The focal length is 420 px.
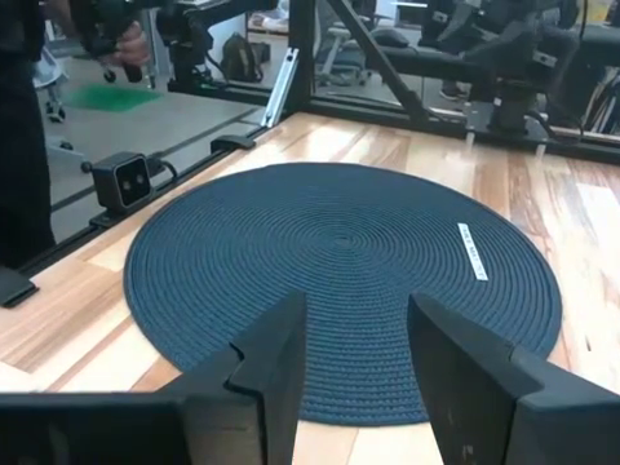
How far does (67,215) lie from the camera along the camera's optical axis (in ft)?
6.738

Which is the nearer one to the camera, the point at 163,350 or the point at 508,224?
the point at 163,350

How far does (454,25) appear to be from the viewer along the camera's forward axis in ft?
1.587

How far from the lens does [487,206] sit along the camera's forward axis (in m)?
0.479

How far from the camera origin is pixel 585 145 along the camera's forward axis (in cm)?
64.6

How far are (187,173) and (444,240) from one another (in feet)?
1.007

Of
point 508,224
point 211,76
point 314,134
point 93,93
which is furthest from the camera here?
point 93,93

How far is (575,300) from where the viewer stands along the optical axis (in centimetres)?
33.9

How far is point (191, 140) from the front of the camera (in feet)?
10.009

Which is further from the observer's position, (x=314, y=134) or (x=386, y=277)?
(x=314, y=134)

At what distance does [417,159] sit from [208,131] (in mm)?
2891

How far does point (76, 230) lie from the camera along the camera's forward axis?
1.256ft

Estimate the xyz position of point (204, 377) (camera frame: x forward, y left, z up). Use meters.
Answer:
(0.062, 0.016, -0.022)

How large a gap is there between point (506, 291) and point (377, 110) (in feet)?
1.575

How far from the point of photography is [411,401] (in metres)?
0.246

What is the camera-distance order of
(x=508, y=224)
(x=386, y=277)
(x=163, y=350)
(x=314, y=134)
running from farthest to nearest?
(x=314, y=134) > (x=508, y=224) > (x=386, y=277) > (x=163, y=350)

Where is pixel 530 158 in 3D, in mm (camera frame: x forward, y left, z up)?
(632, -338, 114)

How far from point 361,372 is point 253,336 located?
201 mm

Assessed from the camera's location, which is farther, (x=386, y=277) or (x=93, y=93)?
(x=93, y=93)

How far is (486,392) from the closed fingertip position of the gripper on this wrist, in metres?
0.046

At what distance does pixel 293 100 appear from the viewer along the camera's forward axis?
0.759 metres

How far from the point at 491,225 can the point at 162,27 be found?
68.6cm

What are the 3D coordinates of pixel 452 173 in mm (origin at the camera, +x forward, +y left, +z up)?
(558, -192, 79)

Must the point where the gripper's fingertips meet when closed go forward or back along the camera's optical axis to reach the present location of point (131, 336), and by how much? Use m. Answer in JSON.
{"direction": "forward", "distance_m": 0.170}

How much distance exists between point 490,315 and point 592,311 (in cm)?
9.0

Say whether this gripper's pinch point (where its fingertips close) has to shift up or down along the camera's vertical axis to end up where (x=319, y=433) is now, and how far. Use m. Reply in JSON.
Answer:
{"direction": "down", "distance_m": 0.090}

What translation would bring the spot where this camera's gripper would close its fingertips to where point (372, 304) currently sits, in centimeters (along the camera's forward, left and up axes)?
(20.9, -3.5, -3.5)
